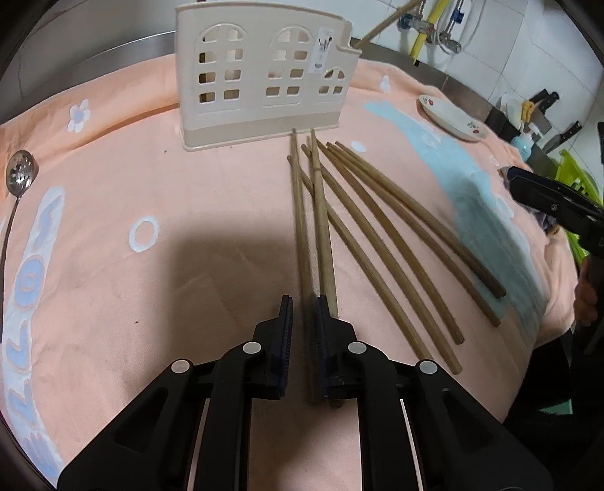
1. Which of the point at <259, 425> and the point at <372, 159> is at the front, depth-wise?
The point at <259, 425>
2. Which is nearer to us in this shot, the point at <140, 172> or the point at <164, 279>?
The point at <164, 279>
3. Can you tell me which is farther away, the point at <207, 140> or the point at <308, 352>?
The point at <207, 140>
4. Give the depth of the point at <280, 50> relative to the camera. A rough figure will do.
~0.15 metres
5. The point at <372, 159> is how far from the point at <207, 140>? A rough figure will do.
~0.17 metres
